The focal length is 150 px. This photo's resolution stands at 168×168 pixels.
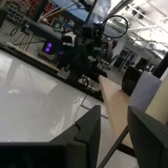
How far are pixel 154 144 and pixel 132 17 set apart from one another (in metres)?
4.438

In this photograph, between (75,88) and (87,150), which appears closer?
(87,150)

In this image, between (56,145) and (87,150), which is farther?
(87,150)

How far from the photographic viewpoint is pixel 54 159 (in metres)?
0.037

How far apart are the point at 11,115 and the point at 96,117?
0.324 meters

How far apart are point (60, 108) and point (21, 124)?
15.0cm

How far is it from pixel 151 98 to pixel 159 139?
359 millimetres

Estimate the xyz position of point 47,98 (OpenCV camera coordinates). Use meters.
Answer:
(-0.115, 0.048, 0.503)

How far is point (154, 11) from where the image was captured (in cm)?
362.3

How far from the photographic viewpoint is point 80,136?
0.063 meters

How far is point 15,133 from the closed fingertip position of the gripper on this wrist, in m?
0.270

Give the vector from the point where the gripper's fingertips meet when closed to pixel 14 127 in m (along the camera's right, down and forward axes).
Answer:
(-0.164, 0.070, 0.219)

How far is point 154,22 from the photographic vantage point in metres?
3.732

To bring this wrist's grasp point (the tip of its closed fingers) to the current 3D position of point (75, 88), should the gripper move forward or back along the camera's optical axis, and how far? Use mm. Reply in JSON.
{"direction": "forward", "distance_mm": 585}

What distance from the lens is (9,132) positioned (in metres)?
0.310

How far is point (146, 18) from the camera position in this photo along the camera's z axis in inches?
149.25

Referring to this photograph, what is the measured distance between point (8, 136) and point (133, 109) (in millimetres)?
279

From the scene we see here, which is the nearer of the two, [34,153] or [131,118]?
[34,153]

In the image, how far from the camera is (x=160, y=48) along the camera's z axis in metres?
3.460

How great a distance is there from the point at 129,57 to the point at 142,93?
3310 millimetres

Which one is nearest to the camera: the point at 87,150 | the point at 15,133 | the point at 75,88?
the point at 87,150

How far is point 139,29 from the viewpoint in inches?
153.55

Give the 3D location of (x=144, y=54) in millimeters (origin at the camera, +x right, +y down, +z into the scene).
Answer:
(1454, -719, 3523)

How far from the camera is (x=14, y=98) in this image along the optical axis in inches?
16.40

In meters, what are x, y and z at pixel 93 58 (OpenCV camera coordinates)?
(0.048, -0.125, 0.732)

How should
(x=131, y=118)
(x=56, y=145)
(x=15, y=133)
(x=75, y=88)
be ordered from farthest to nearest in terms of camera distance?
(x=75, y=88)
(x=15, y=133)
(x=131, y=118)
(x=56, y=145)
